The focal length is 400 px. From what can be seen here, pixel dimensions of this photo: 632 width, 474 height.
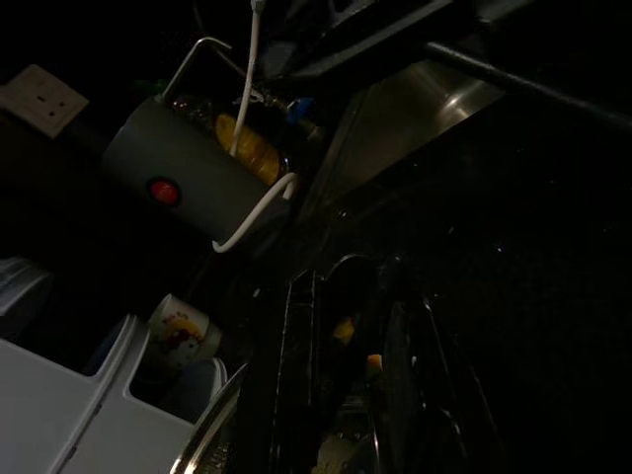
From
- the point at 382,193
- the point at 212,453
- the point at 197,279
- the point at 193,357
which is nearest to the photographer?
the point at 212,453

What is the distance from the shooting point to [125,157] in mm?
493

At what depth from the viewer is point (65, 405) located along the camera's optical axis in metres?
0.269

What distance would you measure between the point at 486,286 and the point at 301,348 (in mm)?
147

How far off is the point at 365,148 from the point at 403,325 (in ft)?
2.080

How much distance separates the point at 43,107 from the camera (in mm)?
548

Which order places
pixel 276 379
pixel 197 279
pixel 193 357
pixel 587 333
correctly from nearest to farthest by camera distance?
pixel 276 379, pixel 587 333, pixel 193 357, pixel 197 279

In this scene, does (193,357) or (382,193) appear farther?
(193,357)

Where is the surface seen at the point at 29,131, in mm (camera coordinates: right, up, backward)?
(-388, 131, -539)

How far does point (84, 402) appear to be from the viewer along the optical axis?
276 mm

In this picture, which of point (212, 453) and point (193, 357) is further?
point (193, 357)

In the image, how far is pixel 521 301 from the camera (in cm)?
17.3

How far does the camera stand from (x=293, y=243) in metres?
0.493

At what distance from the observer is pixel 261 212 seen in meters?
0.529

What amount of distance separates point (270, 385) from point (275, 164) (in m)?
0.632

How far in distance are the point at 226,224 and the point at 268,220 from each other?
56 millimetres

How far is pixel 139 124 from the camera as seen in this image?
495mm

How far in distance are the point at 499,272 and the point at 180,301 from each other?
1.327 ft

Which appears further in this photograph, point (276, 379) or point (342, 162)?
point (342, 162)

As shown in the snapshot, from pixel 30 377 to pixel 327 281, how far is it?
267mm

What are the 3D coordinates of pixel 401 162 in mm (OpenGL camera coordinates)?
(78, 63, -377)

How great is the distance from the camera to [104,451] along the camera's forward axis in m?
0.271

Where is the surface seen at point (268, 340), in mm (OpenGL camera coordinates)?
(-9, -21, -75)
